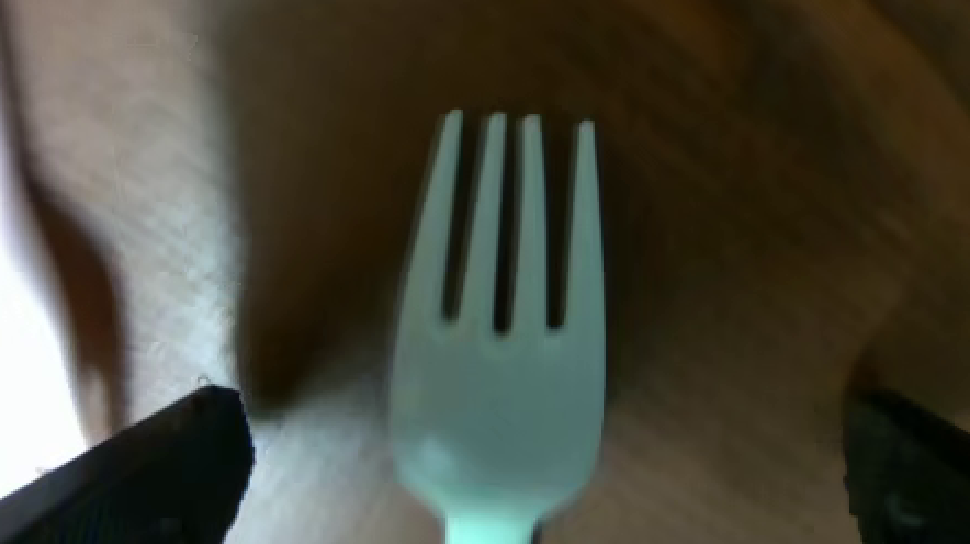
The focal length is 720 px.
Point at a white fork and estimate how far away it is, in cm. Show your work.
Location: (497, 393)
Edge pixels: (398, 338), (602, 348)
Size in the image = √((602 - 398)² + (348 - 338)²) = 204 px
True size ≈ 2.4 cm
Depth = focal length × true size / size in the image = 720 × 2.4 / 204 = 8.5 cm
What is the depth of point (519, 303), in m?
0.08
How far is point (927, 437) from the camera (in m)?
0.08
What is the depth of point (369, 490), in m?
0.10
